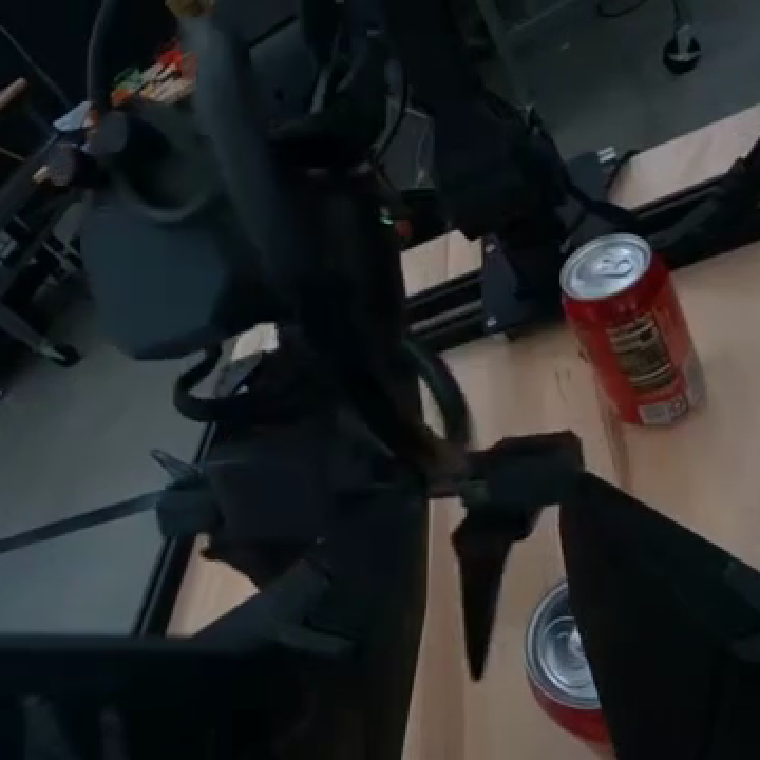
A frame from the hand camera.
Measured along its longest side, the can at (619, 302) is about 128 mm.
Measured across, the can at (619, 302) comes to 61 mm.
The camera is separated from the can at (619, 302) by 384 mm.
